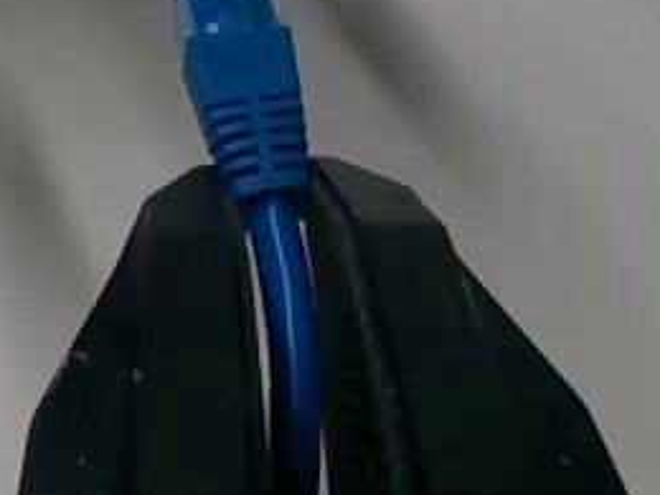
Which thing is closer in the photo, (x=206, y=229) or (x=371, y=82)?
(x=206, y=229)

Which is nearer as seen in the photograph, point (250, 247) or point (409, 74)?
point (250, 247)

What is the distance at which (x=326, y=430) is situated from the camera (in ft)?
0.253

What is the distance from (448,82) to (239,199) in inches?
4.90

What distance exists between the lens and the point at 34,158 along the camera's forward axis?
0.601 ft

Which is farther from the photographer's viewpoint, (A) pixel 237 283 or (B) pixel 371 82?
(B) pixel 371 82

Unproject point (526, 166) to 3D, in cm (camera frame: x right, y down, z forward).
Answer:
(3.6, -1.6, 19.7)

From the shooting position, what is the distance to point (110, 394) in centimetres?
6.7

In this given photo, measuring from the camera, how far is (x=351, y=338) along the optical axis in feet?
0.244

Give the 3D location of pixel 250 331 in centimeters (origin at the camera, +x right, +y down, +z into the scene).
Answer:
(-0.6, 0.6, 7.1)

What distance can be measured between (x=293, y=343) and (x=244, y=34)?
0.110 ft

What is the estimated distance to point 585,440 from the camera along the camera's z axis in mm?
69

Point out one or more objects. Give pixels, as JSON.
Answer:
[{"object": "blue cable", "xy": [242, 92]}]

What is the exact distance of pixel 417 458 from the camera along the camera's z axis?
0.215 feet

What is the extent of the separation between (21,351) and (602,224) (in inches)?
4.16

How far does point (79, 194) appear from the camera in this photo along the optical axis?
0.594 ft

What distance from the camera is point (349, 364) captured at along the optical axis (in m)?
0.074
